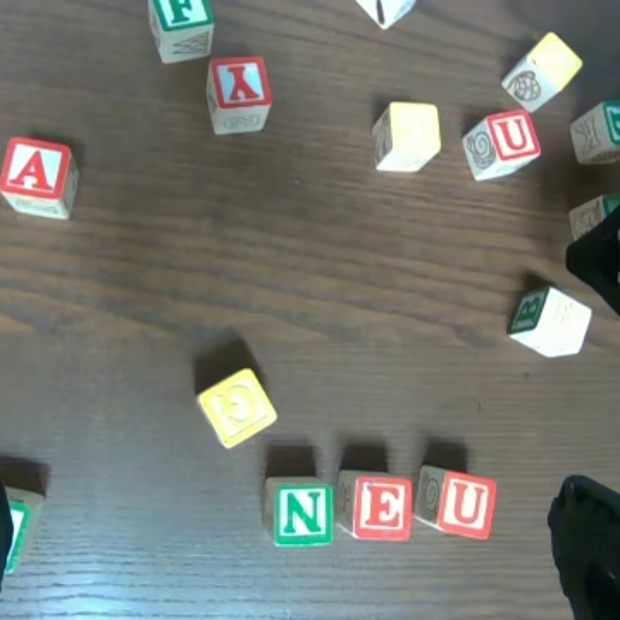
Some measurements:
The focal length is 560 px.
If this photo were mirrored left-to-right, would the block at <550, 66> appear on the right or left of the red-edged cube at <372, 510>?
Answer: left
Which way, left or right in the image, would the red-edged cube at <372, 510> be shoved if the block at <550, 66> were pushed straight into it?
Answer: left
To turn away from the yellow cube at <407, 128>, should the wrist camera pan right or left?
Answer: left
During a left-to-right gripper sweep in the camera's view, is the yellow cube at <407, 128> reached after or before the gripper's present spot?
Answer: after
